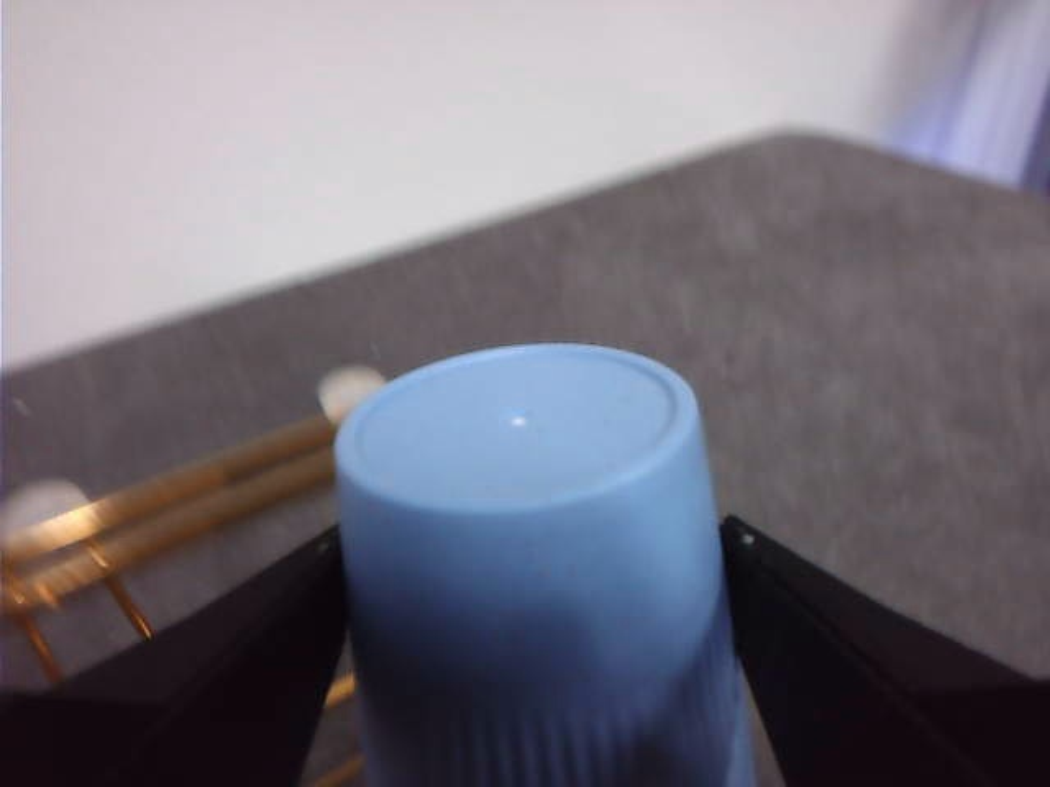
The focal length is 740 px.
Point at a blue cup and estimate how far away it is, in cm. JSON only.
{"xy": [542, 638], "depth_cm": 9.3}
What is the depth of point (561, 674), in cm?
9.4
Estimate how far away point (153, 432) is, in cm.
45.5
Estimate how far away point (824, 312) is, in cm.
52.5
